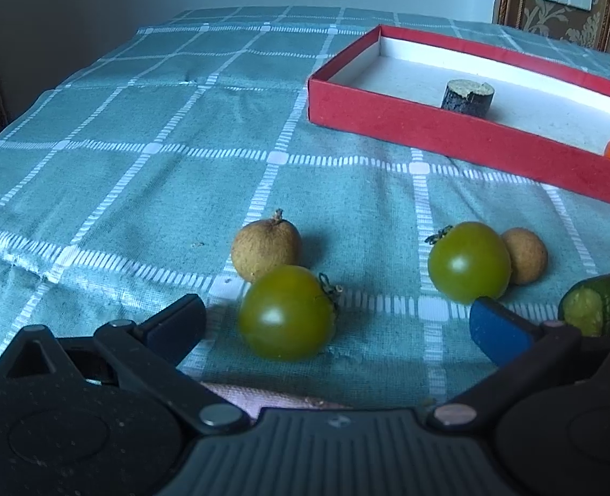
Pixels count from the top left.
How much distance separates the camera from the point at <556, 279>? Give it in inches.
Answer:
Its depth is about 6.7 inches.
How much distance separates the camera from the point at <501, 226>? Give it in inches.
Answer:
Its depth is about 7.8 inches.
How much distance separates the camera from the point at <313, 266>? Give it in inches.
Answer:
Its depth is about 7.1 inches.
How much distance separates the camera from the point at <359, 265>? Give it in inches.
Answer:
Its depth is about 7.2 inches.
